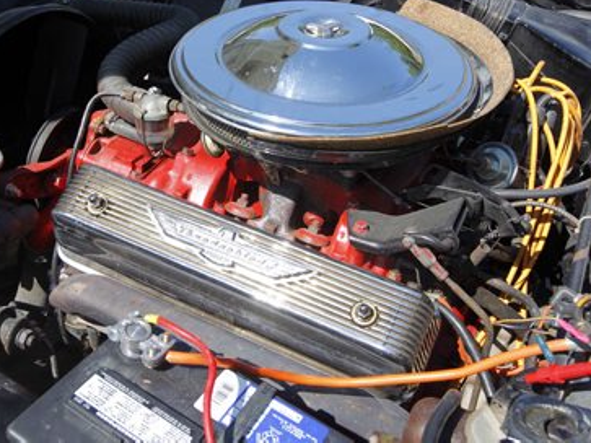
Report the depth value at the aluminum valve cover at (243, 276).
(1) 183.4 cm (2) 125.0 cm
2
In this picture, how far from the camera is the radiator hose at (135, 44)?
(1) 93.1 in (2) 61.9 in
2
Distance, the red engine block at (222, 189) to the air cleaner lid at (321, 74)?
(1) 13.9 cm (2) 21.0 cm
2
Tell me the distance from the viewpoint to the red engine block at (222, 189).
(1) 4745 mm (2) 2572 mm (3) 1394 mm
3
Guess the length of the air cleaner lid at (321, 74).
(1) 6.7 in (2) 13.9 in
2
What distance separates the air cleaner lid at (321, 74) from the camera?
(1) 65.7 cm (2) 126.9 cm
2
